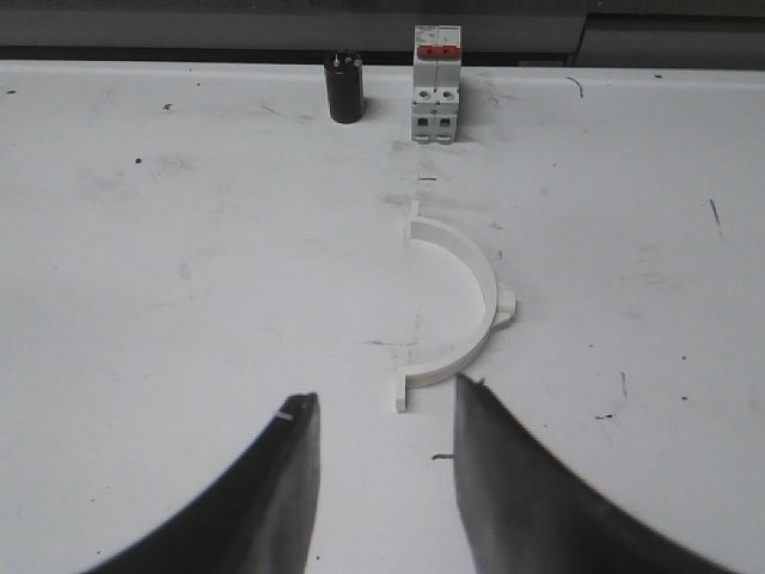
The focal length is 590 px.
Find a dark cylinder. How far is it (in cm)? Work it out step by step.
Position in the image: (341, 65)
Endpoints: (342, 50), (345, 122)
Span in pixels = √((345 - 342)² + (122 - 50)²) = 72 px
Physical span ≈ 5.6 cm
Depth = focal length × physical span / span in pixels = 590 × 5.6 / 72 = 45.9 cm
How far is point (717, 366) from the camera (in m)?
0.37
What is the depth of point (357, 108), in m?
0.49
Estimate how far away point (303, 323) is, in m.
0.39
